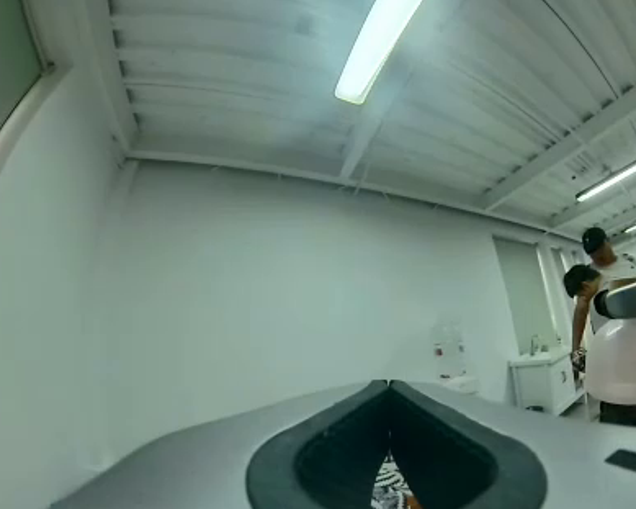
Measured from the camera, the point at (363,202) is 2.46 m away.
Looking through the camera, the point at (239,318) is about 1.83 m away.
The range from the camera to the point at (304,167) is 2.21 m.
